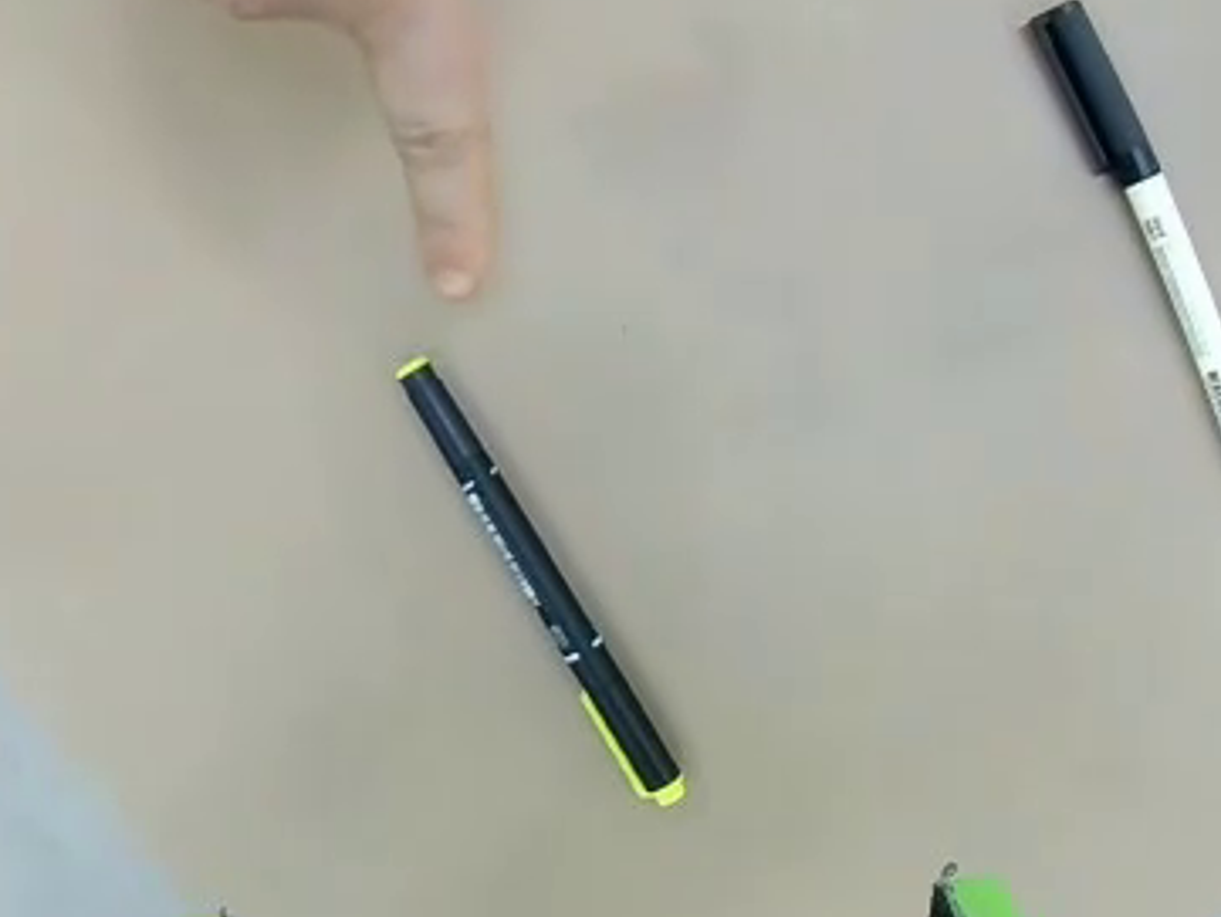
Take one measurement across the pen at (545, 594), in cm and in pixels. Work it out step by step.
Actual size ≈ 13.5 cm
Opposite edges: (407, 363), (672, 804)
Apparent size = √((672 − 407)² + (804 − 363)²) = 514 px
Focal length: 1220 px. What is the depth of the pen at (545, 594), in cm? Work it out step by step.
Distance from the camera = focal length × actual size ÷ apparent size = 1220 × 13.5 ÷ 514 = 32.0 cm
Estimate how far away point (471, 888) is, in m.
0.338
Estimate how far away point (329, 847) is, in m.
0.340
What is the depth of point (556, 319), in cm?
31.0
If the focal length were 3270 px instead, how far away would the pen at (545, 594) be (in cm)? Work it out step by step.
Distance from the camera = focal length × actual size ÷ apparent size = 3270 × 13.5 ÷ 514 = 85.9 cm
